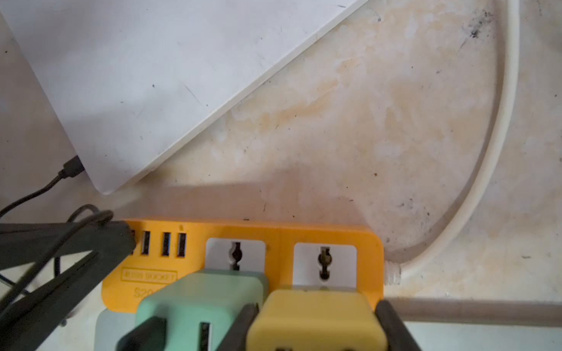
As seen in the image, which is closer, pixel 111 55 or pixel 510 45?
pixel 510 45

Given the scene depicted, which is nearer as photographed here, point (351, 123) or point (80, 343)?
point (351, 123)

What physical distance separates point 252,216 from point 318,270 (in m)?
0.061

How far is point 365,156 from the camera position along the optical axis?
166 mm

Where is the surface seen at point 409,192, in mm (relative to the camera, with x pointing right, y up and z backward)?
(84, -10, -158)

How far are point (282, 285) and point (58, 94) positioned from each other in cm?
20.5

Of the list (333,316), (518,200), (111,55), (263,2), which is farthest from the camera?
(111,55)

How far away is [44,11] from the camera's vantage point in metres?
0.219

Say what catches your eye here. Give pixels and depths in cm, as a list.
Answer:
- orange strip (282, 231): 14.3 cm
- desk (341, 131): 17.1 cm

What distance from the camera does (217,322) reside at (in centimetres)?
9.9

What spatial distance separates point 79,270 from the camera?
0.143m

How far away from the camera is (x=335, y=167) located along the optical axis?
17.0cm

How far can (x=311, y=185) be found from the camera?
0.172 meters

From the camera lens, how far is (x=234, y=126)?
18.7 centimetres

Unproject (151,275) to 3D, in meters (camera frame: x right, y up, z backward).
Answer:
(-0.072, -0.053, -0.157)

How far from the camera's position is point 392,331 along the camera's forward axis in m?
0.076

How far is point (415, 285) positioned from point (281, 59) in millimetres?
160

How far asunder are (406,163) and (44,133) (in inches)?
10.50
